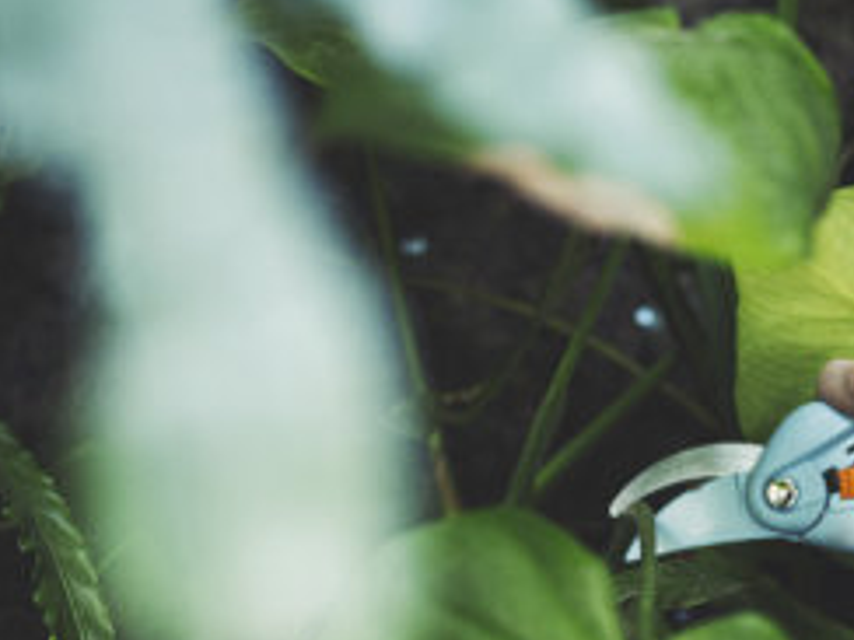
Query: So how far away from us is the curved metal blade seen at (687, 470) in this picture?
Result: 58.0 cm.
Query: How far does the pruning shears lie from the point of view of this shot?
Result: 55.7 cm.
